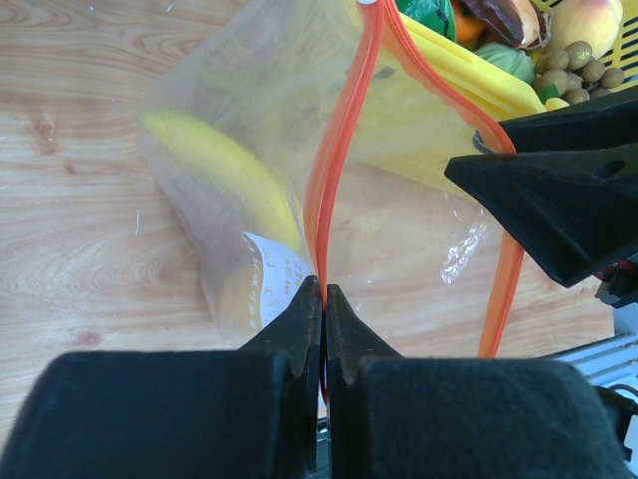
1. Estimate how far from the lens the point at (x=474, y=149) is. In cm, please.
20.5 cm
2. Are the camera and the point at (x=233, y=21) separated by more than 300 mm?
Yes
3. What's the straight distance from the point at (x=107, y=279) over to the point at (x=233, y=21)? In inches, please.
10.7 in
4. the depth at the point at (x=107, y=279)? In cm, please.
32.8 cm
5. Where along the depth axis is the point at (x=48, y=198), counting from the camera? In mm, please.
312 mm
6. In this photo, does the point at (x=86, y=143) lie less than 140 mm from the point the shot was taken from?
No
